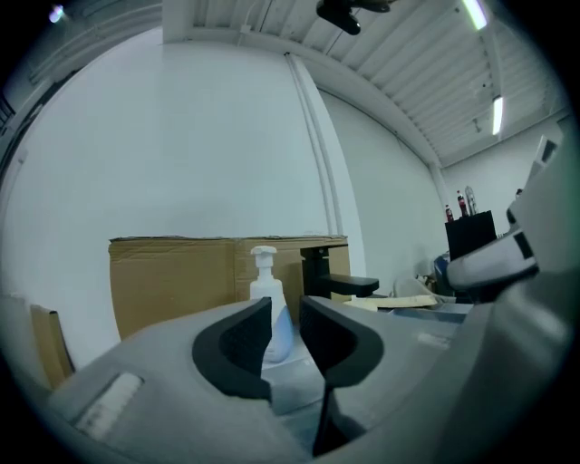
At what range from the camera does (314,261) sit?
245mm

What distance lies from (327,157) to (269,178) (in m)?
0.245

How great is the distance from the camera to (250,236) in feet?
1.041

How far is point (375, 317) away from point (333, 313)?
26 mm

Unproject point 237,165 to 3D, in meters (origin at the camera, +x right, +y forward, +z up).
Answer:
(-0.142, 0.344, 0.182)

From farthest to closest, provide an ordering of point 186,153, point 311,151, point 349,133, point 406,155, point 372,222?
point 406,155 > point 349,133 > point 372,222 > point 311,151 > point 186,153

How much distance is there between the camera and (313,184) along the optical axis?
431 mm

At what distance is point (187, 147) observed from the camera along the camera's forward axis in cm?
29.5

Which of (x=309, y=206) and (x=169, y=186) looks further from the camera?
(x=309, y=206)

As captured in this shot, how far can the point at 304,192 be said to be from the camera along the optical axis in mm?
410

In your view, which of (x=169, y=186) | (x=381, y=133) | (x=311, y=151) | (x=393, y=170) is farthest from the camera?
(x=381, y=133)

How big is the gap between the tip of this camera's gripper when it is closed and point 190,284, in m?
0.234

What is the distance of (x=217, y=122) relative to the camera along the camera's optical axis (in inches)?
13.56

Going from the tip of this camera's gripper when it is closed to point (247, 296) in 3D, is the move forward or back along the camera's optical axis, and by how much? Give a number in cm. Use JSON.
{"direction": "forward", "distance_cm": 14.8}

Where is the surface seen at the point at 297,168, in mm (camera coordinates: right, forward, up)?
(28, 423, 206)

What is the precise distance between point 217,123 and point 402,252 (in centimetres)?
142.1

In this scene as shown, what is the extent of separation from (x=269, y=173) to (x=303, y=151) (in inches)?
6.96

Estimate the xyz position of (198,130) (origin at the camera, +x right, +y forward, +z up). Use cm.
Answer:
(-27.6, 31.7, 31.0)

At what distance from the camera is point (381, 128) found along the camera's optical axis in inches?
54.07

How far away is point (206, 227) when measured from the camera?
28.2 centimetres

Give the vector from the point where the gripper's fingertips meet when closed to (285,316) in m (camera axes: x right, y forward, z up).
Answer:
(-0.012, 0.054, -0.060)

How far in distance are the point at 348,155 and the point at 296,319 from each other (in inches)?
41.47

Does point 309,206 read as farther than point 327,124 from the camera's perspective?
No

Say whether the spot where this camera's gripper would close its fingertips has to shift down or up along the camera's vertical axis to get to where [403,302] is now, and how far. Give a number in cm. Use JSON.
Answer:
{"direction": "down", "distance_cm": 11.6}

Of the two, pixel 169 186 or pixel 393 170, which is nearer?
pixel 169 186

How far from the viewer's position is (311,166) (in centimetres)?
44.9

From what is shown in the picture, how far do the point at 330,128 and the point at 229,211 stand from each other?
559mm
